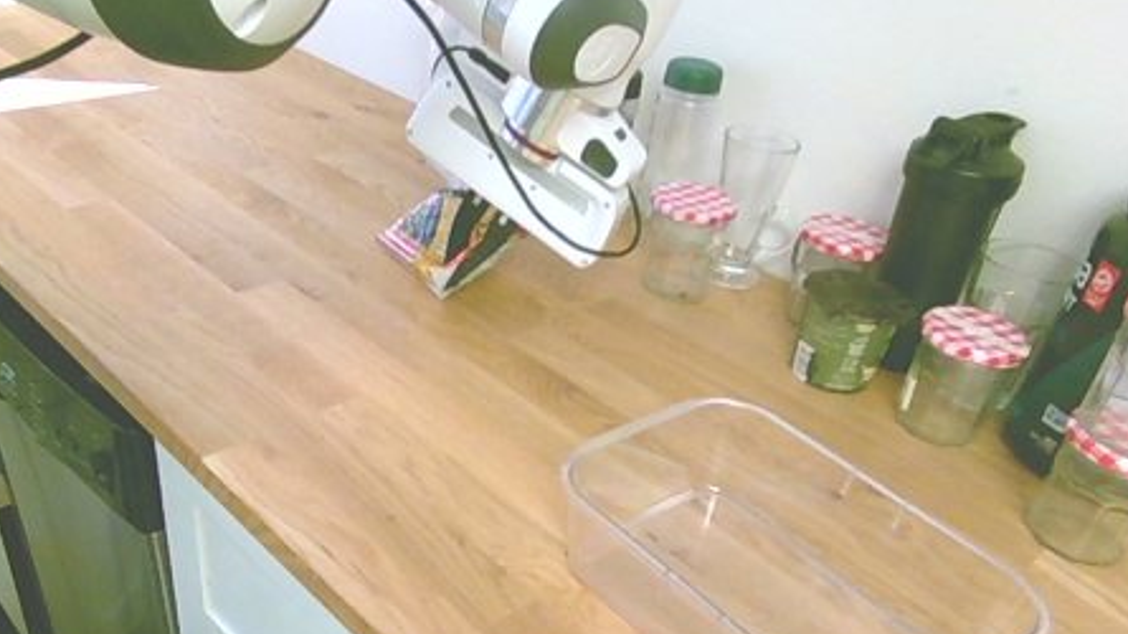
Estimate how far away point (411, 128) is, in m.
0.839
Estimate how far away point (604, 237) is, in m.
0.812
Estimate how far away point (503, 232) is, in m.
0.856
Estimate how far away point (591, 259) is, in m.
0.828
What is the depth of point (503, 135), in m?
0.813
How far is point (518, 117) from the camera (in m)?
0.775
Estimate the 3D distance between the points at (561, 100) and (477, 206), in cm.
13.2
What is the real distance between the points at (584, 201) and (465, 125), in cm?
12.0
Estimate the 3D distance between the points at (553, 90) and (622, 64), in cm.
5.7
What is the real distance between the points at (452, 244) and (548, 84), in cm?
22.5
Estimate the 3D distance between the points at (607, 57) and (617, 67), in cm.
2.0
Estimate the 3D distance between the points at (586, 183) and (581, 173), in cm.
0.9
